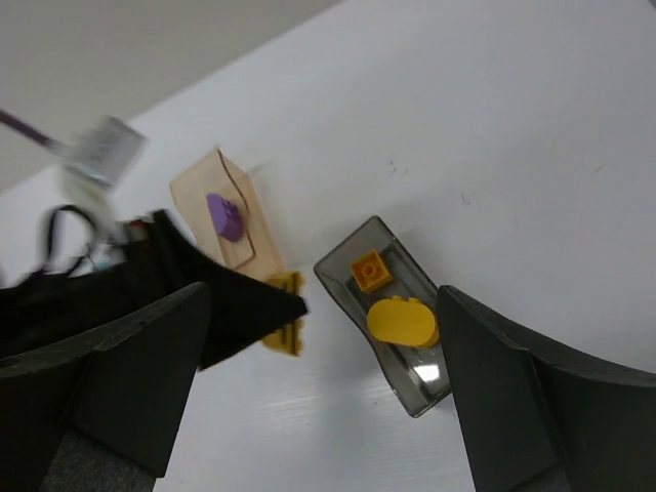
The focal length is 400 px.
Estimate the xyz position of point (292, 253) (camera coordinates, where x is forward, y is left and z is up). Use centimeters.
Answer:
(47.3, 5.2, -1.2)

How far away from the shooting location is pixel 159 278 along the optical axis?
23.7 cm

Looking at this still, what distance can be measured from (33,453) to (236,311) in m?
0.207

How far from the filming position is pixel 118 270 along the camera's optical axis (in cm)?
23.7

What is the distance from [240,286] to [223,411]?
23.8 centimetres

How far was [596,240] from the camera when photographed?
351 millimetres

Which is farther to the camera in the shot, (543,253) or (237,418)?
(237,418)

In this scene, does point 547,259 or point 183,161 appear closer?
point 547,259

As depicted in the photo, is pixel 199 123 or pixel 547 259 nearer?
pixel 547 259

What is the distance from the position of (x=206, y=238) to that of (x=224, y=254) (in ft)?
0.138

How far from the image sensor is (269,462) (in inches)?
16.01

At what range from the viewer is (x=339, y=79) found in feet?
1.726

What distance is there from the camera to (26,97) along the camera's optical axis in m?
0.606

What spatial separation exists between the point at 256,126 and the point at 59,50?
0.291 meters

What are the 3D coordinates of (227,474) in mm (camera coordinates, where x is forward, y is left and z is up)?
(421, 116, -244)

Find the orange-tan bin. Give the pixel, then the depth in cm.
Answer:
[195,195], 53.0 cm

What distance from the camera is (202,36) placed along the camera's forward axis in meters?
0.578

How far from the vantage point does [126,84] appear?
0.624 m

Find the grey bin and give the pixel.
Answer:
(405, 395)
